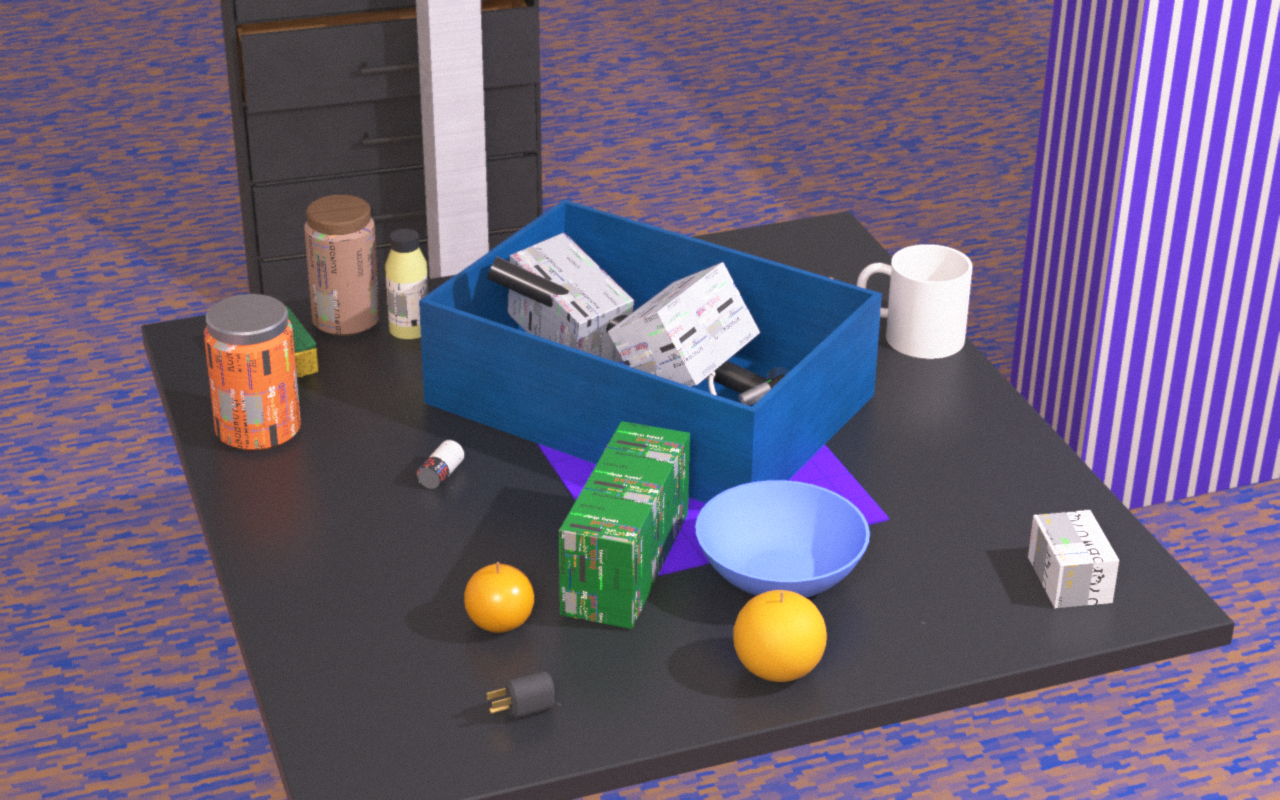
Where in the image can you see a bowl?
[782,537]

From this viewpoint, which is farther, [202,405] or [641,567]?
[202,405]

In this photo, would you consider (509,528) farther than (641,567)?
Yes

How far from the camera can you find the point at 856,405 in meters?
2.220

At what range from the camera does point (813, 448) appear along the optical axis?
2153 mm

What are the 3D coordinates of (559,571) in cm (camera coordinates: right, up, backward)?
(-7.0, -15.0, -191.4)

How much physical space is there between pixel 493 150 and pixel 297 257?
39.0 centimetres

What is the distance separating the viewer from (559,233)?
7.737 feet

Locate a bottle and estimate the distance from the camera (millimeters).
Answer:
(405, 283), 2310 millimeters

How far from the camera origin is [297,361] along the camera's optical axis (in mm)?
2266

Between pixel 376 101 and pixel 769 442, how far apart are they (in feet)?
5.998

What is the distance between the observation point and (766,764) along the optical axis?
9.649 ft

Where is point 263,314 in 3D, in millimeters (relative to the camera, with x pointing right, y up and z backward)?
(-363, 83, -2118)

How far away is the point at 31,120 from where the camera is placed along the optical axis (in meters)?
4.622

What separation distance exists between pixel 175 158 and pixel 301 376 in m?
2.323

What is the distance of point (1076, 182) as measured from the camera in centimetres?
321.9

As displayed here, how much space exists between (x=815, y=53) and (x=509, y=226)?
51.72 inches

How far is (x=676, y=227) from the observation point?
4.238 m

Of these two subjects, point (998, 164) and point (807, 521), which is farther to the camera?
point (998, 164)
